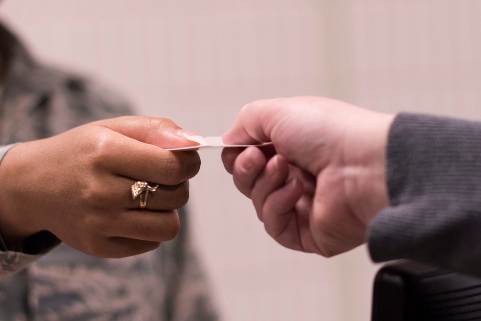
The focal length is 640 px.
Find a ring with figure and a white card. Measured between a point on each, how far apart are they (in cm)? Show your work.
Ring with figure: at (142, 189), depth ≈ 44.9 cm
White card: at (212, 143), depth ≈ 46.2 cm
Difference across the image ≈ 5.8 cm
Depth difference = 46.2 - 44.9 = 1.3 cm
Straight-line distance = √(difference across the image² + depth difference²) = √(5.8² + 1.3²) = 5.9 cm
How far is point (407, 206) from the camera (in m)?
0.400
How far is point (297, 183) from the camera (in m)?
0.484
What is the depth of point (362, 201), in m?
0.447
